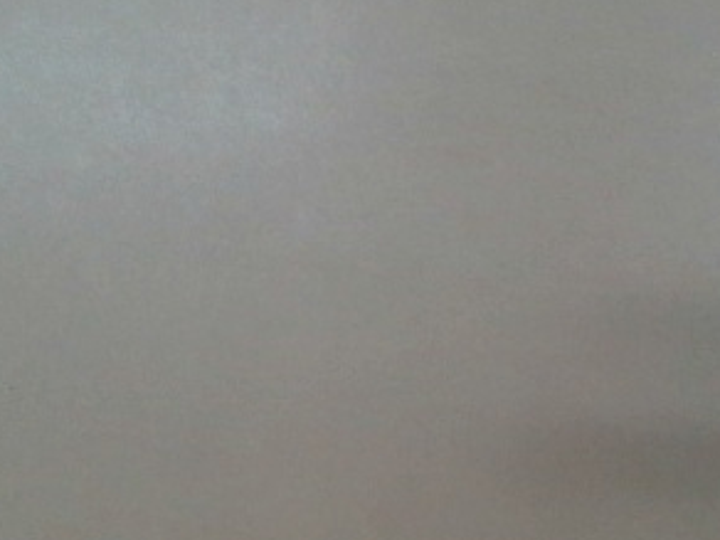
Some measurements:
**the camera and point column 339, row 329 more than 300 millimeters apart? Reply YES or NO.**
YES

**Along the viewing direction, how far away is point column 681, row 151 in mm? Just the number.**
595

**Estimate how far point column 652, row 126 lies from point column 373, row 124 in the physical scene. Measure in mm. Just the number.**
176

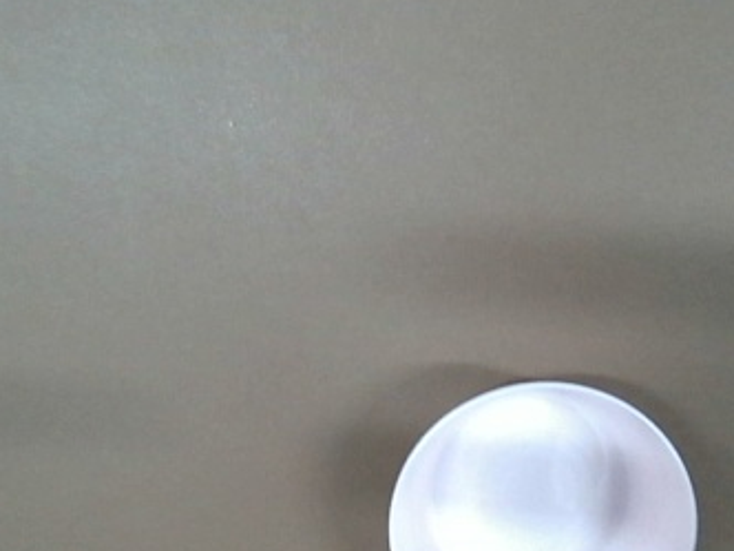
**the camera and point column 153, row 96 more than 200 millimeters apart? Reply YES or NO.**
YES

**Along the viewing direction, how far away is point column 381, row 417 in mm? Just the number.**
357

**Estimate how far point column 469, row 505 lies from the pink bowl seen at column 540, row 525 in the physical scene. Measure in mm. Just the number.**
31

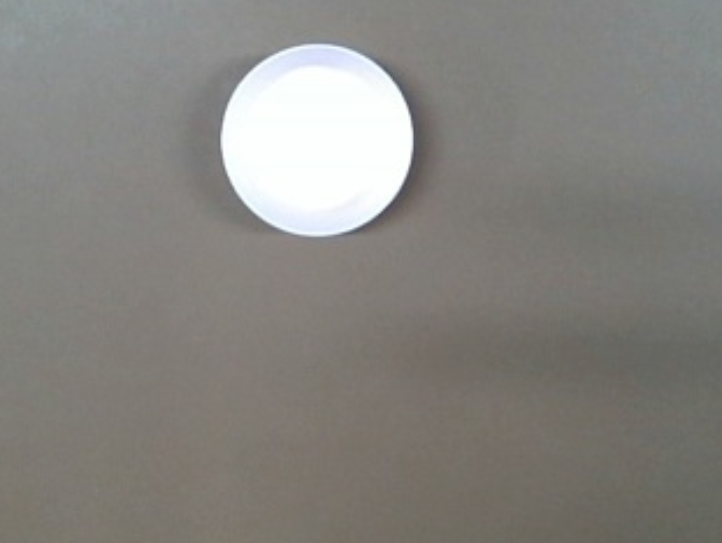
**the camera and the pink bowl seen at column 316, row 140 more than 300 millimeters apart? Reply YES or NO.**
YES

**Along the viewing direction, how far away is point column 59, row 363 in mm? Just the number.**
629

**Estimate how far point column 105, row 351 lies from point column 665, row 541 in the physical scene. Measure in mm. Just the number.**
425

